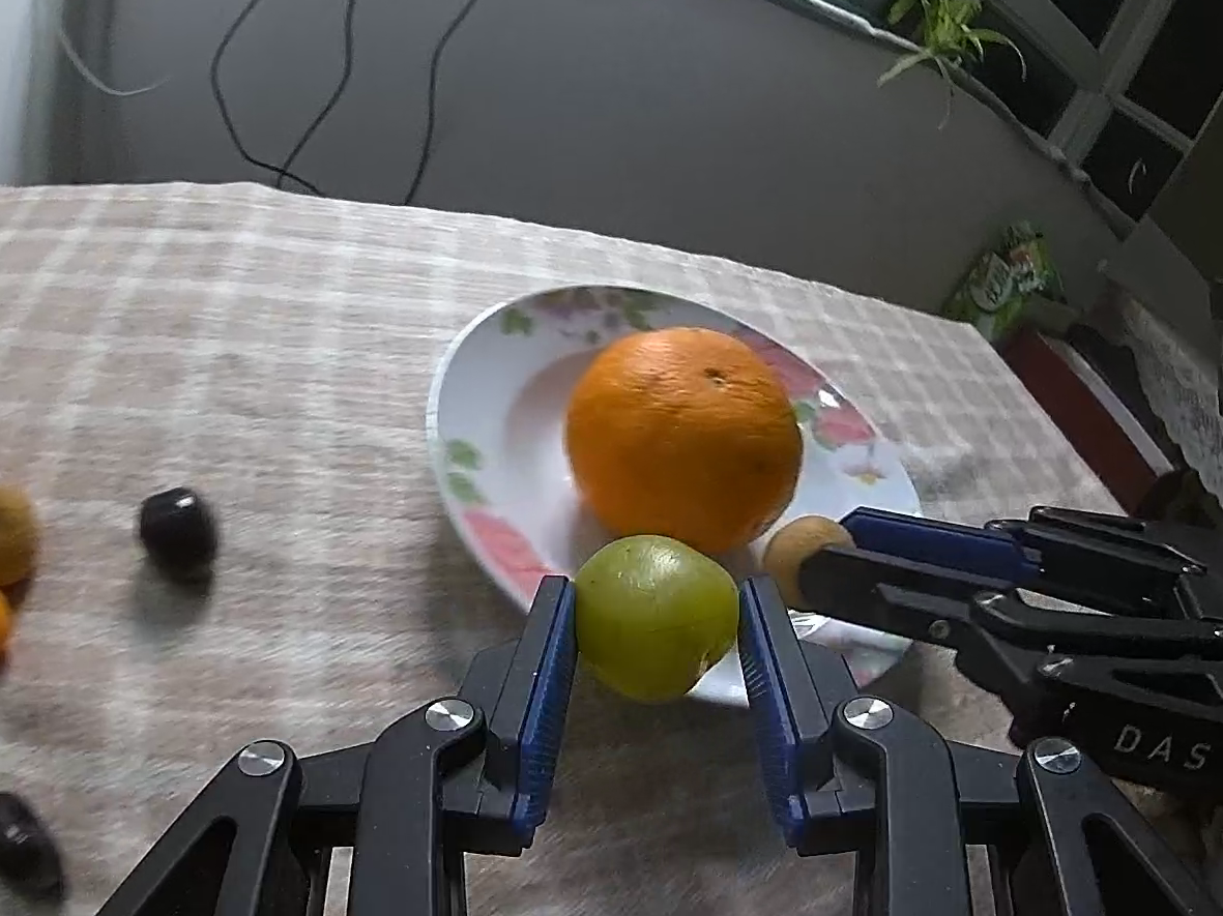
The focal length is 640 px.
Which one's further back, the yellow fruit at (657, 613) or the brownish fruit at (806, 534)? -> The brownish fruit.
I'm wondering whether the yellow fruit at (657, 613) is less wide than 0.7 inches. -> No.
Which has the larger distance to the camera, the flowered plate at (513, 365) or the large orange at (685, 440)? -> The flowered plate.
